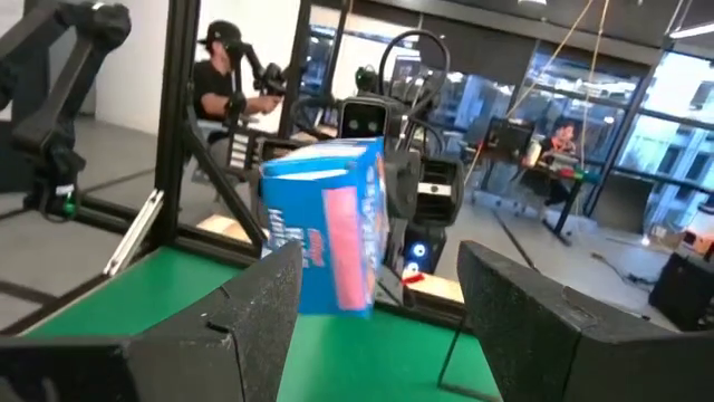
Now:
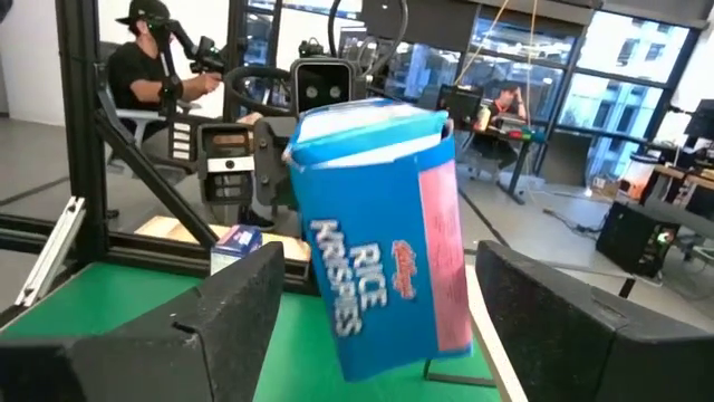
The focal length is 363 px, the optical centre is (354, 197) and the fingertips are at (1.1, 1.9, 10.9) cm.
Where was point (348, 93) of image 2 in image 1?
[383, 128]
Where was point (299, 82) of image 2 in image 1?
[344, 115]
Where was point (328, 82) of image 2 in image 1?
[368, 117]
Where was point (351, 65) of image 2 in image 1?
[388, 106]
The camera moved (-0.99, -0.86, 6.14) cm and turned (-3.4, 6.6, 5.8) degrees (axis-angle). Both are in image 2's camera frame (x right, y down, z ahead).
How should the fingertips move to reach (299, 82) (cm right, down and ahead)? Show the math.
Same point in image 1: (344, 115)
Lens distortion: small, but there's too little parallax to triangulate reliably
Estimated depth ~ 27.4 cm
Right of the camera = (x - centre x) * depth / focal length = (299 - 354) * 27.4 / 363 = -4.2 cm
Down from the camera = (y - centre y) * depth / focal length = (82 - 197) * 27.4 / 363 = -8.7 cm
From the fingertips = (right, down, depth) - fingertips = (-4.2, -8.7, 27.4) - (1.1, 1.9, 10.9) = (-5.3, -10.6, 16.5) cm
Between the fingers? no
